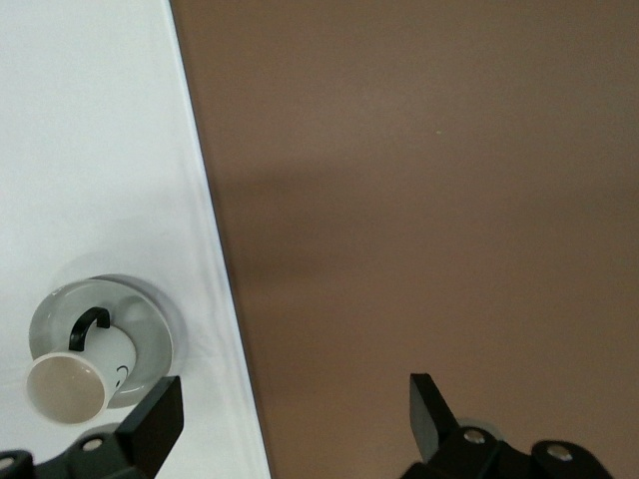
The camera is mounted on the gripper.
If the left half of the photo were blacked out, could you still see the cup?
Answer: no
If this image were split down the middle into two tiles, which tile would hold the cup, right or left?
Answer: left
